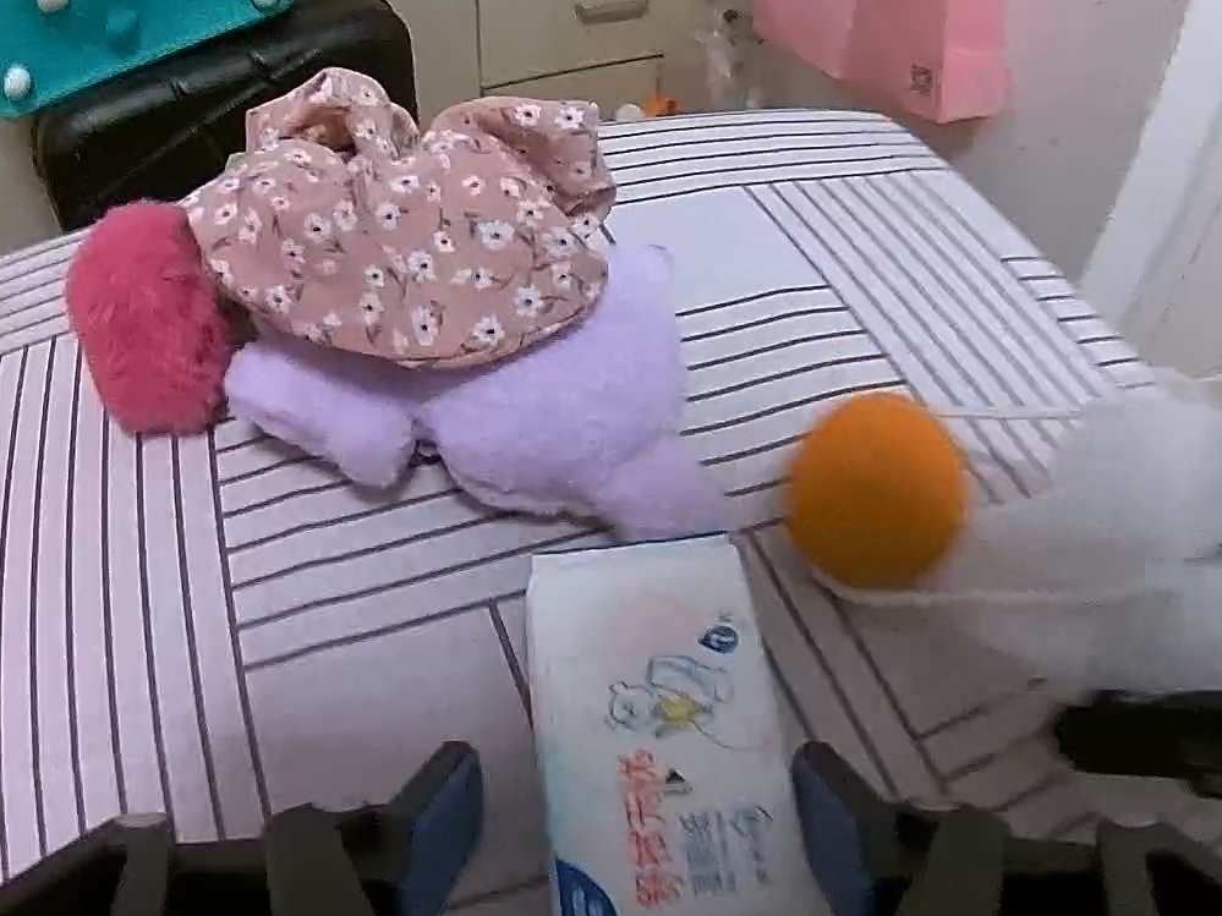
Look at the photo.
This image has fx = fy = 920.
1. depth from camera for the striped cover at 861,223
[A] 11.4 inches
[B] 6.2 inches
[A]
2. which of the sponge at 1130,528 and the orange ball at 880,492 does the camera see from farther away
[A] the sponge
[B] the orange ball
[B]
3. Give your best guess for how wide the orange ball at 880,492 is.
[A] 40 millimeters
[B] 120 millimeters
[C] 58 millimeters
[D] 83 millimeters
[A]
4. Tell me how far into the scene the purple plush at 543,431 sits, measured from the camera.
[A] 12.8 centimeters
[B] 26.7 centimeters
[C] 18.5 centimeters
[C]
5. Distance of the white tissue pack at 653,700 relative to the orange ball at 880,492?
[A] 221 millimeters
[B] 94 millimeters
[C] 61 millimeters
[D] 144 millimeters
[C]
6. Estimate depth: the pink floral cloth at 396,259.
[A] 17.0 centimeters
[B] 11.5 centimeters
[A]
